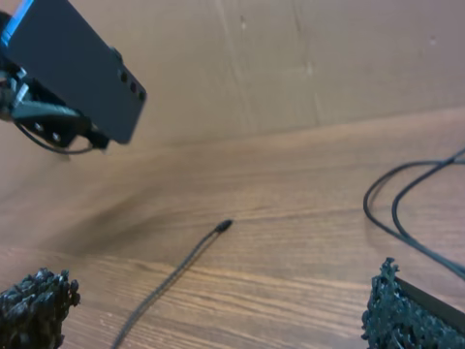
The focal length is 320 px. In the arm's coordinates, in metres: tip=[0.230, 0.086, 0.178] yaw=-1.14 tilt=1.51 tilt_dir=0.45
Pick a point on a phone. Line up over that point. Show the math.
Phone: at (52, 44)
Where the gripper would land: below the image
Error right in the image ≈ -0.123 m
Error up in the image ≈ 0.215 m
Image right, in the arm's axes = (cos(yaw), sin(yaw)) = (cos(-1.14), sin(-1.14)) = (0.418, -0.909)
Image up, in the arm's axes = (-sin(yaw), cos(yaw)) = (0.909, 0.418)
Move = error right × image right + error up × image up = -0.123 × (0.418, -0.909) + 0.215 × (0.909, 0.418) = (0.144, 0.202) m
Goal = tip + move = (0.230, 0.086) + (0.144, 0.202) = (0.374, 0.288) m
Length of the move = √(0.144² + 0.202²) = 0.248 m
Lined up before the move (within 0.02 m)? 0.248 ≥ 0.02, so no
